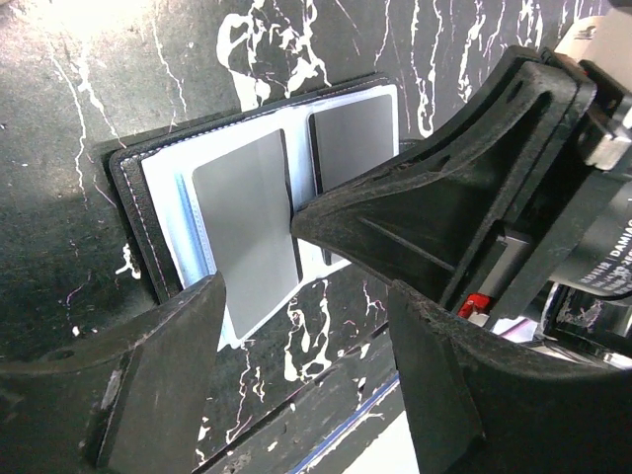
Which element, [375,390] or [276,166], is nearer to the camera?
[276,166]

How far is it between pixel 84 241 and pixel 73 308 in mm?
26

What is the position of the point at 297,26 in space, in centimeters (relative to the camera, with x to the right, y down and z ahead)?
(-0.5, -9.5, 17.2)

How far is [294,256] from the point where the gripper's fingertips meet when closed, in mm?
52

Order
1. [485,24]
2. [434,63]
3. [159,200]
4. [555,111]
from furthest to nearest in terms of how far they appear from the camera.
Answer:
[485,24] → [434,63] → [159,200] → [555,111]

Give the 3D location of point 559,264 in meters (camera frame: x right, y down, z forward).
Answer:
(0.086, 0.008, 0.132)

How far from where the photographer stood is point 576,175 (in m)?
0.12

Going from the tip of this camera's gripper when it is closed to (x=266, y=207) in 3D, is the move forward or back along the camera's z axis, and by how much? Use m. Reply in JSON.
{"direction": "forward", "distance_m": 0.027}

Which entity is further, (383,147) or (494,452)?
(383,147)

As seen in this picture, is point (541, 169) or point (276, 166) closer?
point (541, 169)

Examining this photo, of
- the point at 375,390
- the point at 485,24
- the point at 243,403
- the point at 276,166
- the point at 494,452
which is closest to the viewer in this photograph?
the point at 494,452

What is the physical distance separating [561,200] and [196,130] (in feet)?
0.44

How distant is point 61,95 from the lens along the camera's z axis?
0.397 ft

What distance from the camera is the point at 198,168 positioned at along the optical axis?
5.80 inches

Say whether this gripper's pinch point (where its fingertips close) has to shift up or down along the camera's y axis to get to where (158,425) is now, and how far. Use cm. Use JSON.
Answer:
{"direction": "down", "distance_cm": 2.4}

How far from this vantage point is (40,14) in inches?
4.42

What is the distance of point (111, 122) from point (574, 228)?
0.16 m

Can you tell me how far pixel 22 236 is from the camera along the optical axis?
0.12 m

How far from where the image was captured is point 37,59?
11.4cm

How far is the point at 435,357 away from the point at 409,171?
0.08 meters

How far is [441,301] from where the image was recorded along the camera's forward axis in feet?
0.54

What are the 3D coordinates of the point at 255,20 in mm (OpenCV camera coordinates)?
(-22, -90, 157)

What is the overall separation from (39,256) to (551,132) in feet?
0.56

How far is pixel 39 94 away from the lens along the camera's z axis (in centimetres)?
11.7

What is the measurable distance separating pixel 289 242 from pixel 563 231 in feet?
0.38

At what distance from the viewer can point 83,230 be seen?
137mm

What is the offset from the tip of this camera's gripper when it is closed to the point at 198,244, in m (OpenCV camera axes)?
(-0.043, -0.017, 0.009)
